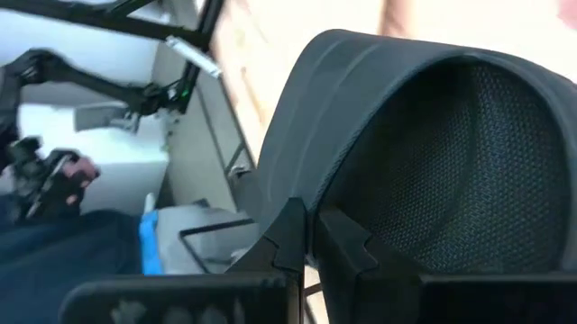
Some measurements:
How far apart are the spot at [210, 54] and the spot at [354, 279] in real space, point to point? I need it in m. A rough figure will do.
approximately 0.81 m
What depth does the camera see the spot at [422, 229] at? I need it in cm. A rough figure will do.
approximately 11 cm
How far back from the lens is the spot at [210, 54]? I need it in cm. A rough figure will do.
approximately 77 cm
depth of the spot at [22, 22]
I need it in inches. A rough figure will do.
approximately 115 in
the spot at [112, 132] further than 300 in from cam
no
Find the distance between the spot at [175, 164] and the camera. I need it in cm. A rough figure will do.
approximately 386 cm
